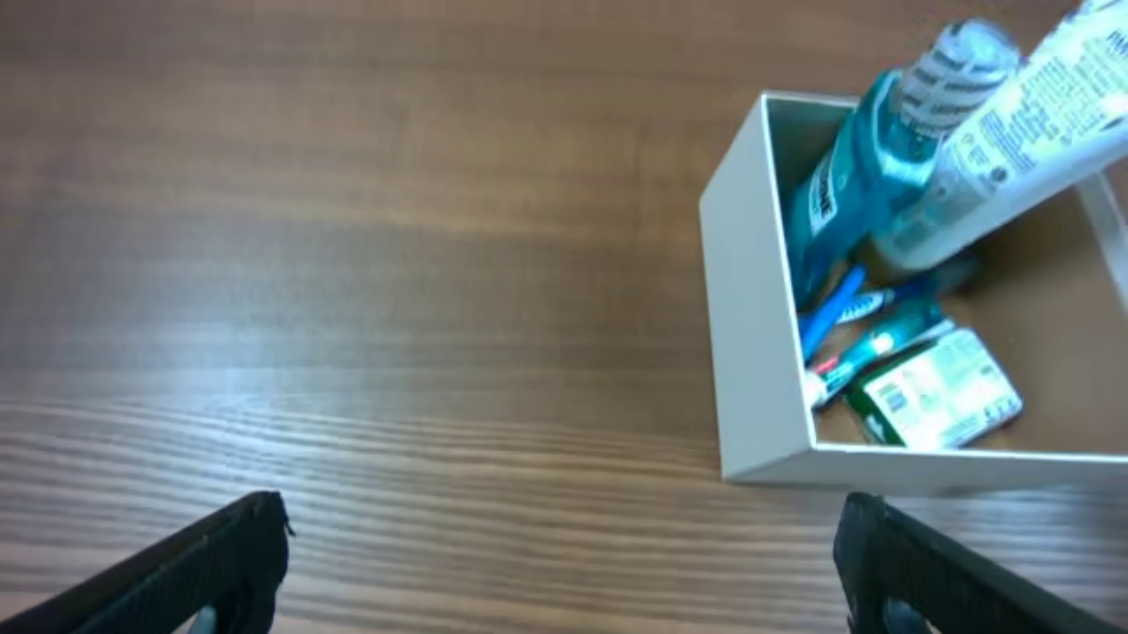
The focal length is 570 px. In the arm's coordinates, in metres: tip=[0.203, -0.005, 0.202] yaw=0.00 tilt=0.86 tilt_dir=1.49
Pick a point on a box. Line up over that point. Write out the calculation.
Box: pixel (1044, 309)
Where the gripper would land: (521, 545)
Gap right in the picture ≈ 0.293 m
Gap up in the picture ≈ 0.128 m
Picture right, in the arm's axes = (cos(yaw), sin(yaw)) = (cos(0.00), sin(0.00)) = (1.000, 0.000)
Picture up, in the arm's axes = (-sin(yaw), cos(yaw)) = (0.000, 1.000)
Move = gap right × picture right + gap up × picture up = 0.293 × (1.000, 0.000) + 0.128 × (0.000, 1.000) = (0.293, 0.128) m
New position = tip + move = (0.203, -0.005) + (0.293, 0.128) = (0.496, 0.123) m
Distance to move = √(0.293² + 0.128²) = 0.320 m
Lined up before the move (within 0.02 m)? 0.320 ≥ 0.02, so no
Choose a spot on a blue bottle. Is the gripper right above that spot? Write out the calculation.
Blue bottle: pixel (868, 182)
Where the gripper would land: (521, 545)
Gap right in the picture ≈ 0.148 m
Gap up in the picture ≈ 0.153 m
Picture right, in the arm's axes = (cos(yaw), sin(yaw)) = (cos(0.00), sin(0.00)) = (1.000, 0.000)
Picture up, in the arm's axes = (-sin(yaw), cos(yaw)) = (0.000, 1.000)
Move = gap right × picture right + gap up × picture up = 0.148 × (1.000, 0.000) + 0.153 × (0.000, 1.000) = (0.148, 0.153) m
New position = tip + move = (0.203, -0.005) + (0.148, 0.153) = (0.351, 0.148) m
Distance to move = √(0.148² + 0.153²) = 0.213 m
Lined up (within 0.02 m)? 0.213 ≥ 0.02, so no
